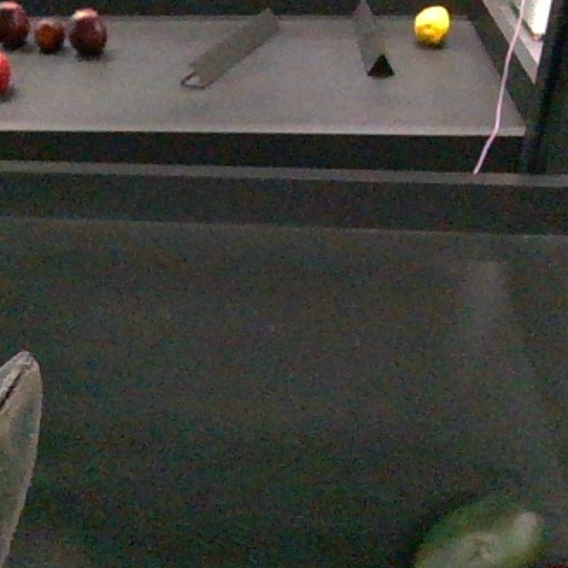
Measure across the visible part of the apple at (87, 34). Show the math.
Actual span ≈ 9.0 cm
Endpoints: (87, 9), (87, 56)
Span in the image = 56 − 9 = 47 px
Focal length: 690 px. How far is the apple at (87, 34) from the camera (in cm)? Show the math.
Distance = focal length × actual span ÷ span in the image = 690 × 9.0 ÷ 47 = 132.1 cm
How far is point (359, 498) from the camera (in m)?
0.541
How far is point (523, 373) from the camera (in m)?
0.655
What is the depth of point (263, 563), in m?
0.497
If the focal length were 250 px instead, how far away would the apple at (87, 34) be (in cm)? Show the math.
Distance = focal length × actual span ÷ span in the image = 250 × 9.0 ÷ 47 = 47.9 cm
